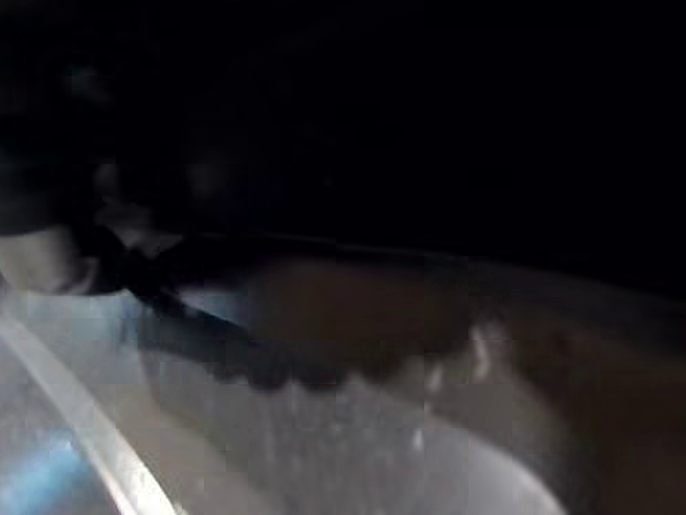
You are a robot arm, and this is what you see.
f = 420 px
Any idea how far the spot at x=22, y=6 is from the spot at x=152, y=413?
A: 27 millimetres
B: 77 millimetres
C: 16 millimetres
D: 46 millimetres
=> B
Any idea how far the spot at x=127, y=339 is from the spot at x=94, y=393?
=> 15 millimetres
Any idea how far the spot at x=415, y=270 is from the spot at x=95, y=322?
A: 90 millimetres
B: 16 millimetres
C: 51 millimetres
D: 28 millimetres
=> A
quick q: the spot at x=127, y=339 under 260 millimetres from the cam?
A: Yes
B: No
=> A
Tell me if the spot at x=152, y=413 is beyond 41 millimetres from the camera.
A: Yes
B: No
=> A
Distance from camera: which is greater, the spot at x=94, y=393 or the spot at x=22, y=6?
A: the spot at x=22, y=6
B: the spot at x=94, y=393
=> B
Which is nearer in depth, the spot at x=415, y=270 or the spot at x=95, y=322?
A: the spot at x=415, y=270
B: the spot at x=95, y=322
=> A
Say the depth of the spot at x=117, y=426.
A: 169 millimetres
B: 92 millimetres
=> B
